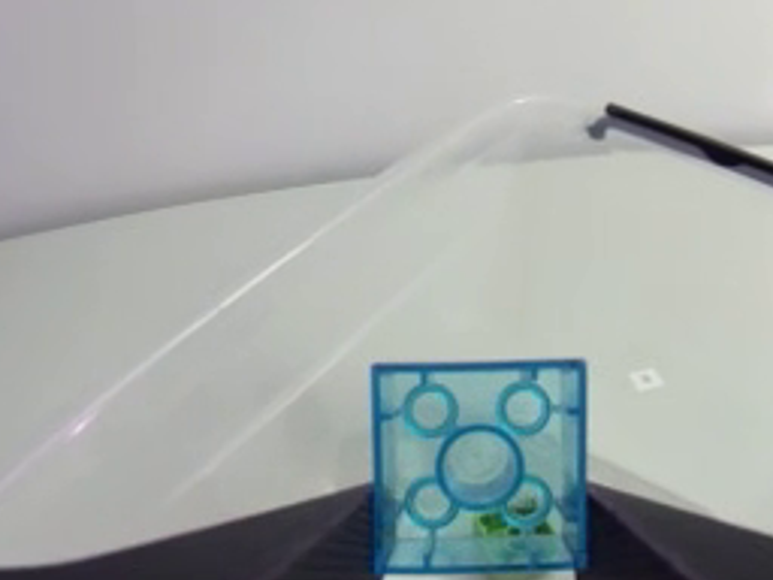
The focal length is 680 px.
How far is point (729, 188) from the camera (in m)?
0.253
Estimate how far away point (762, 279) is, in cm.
26.5
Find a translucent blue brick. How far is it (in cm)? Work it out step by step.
Position in the image: (478, 424)
Opposite edges: (376, 469), (584, 464)
Span in pixels = sqrt((584 - 376)^2 + (469 - 464)^2) = 208 px
Actual span ≈ 3.2 cm
Distance = focal length * actual span / span in pixels = 680 * 3.2 / 208 = 10.5 cm
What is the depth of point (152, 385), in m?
0.158
